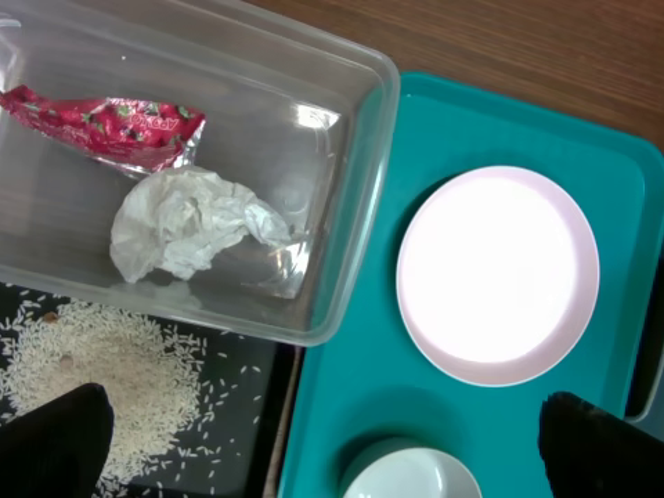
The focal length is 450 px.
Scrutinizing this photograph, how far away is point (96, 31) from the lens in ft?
1.10

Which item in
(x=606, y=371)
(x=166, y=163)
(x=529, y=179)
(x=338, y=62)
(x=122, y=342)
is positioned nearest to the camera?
(x=338, y=62)

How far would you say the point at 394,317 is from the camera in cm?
38.7

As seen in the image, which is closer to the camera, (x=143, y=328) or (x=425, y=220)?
(x=143, y=328)

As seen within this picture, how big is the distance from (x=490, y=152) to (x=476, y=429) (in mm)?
247

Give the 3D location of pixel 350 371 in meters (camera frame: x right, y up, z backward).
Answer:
(0.016, -0.104, -0.381)

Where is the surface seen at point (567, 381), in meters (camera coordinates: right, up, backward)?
(0.219, -0.123, -0.416)

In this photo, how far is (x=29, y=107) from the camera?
0.977 ft

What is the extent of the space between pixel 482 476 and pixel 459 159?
285 millimetres

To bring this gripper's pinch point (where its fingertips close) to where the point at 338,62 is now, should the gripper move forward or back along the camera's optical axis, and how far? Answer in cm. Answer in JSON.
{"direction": "forward", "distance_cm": 19.1}

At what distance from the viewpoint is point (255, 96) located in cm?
36.0

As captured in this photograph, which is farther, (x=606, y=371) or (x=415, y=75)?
(x=606, y=371)

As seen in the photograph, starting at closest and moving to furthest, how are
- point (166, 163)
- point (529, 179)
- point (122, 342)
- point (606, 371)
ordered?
1. point (166, 163)
2. point (122, 342)
3. point (529, 179)
4. point (606, 371)

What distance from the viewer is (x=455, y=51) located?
1.287ft

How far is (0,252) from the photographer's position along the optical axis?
0.31 m

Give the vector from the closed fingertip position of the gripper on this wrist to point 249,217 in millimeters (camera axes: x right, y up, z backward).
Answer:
(-59, 57, -236)

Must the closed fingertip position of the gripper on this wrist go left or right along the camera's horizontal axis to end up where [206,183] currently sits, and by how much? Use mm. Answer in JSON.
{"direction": "left", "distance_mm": 87}

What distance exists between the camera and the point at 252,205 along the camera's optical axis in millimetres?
329

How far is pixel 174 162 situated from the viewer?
1.069 feet

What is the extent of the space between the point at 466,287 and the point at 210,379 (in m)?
0.23

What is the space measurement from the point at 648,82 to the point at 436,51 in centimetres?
21.5

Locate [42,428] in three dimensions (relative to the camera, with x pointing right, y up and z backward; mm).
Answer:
(-48, -29, -73)

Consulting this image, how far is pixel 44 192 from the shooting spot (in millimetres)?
336

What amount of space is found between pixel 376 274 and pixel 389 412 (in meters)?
0.12

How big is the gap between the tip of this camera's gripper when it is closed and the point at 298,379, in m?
0.28

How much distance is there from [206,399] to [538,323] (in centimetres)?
29.6
